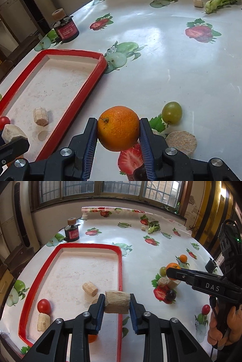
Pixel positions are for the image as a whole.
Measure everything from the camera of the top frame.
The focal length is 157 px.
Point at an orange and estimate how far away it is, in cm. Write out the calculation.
Pixel: (118, 128)
Opposite edges: (97, 128), (139, 128)
Size in pixels = 139 − 97 = 42 px
Real size ≈ 3.0 cm
Depth = focal length × real size / size in pixels = 157 × 3.0 / 42 = 11.2 cm
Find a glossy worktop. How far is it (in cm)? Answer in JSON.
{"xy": [164, 39], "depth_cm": 29.0}
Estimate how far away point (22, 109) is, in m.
0.289
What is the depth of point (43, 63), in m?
0.374
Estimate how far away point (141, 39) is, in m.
0.312
